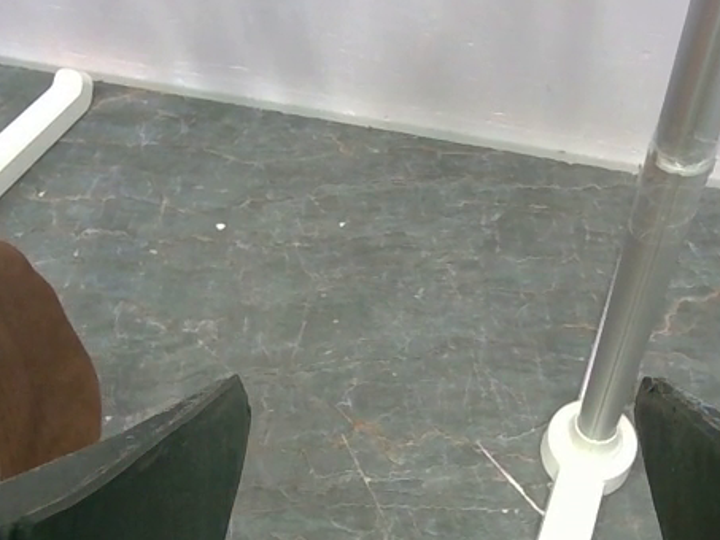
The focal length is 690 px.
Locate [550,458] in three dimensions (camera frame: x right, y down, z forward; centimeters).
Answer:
(12.1, 12.0, 41.9)

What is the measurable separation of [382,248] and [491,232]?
92mm

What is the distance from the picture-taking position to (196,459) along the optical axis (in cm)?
12.0

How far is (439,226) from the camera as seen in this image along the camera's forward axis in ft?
1.871

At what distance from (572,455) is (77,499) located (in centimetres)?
36.8

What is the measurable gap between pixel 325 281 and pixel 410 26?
0.237 m

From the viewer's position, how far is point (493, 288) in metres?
0.527

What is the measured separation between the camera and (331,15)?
0.616 m

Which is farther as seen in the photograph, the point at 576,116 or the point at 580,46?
the point at 576,116

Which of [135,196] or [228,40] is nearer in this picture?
[135,196]

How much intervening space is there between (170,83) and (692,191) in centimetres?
57.4

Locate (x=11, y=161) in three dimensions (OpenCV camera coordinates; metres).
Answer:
(-0.288, -0.090, 0.620)

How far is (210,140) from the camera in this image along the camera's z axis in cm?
65.1

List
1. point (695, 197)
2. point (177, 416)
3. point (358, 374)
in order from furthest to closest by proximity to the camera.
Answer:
point (358, 374), point (695, 197), point (177, 416)

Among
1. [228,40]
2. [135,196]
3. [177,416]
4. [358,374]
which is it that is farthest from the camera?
[228,40]

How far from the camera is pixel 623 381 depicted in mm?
350

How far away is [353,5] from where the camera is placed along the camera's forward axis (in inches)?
23.70

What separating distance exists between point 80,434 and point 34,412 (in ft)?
0.122

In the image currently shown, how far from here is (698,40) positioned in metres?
0.207

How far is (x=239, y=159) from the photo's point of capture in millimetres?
633

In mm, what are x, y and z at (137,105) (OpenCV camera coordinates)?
(-206, -154, 688)

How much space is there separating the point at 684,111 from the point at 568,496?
260 mm

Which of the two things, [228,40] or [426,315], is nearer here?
[426,315]
